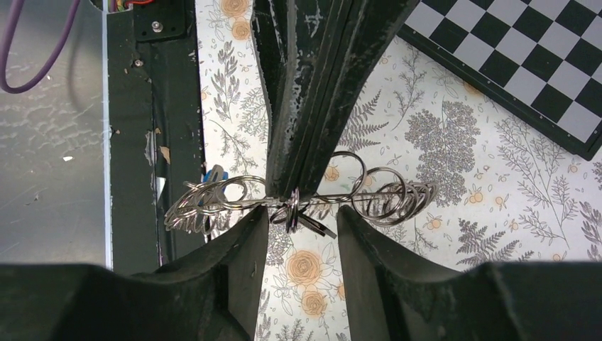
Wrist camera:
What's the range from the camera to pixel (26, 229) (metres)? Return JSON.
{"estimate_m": 0.387}
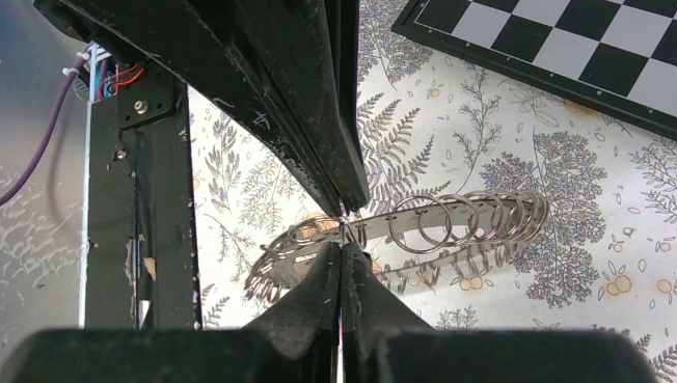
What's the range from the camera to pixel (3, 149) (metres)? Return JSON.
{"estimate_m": 0.536}
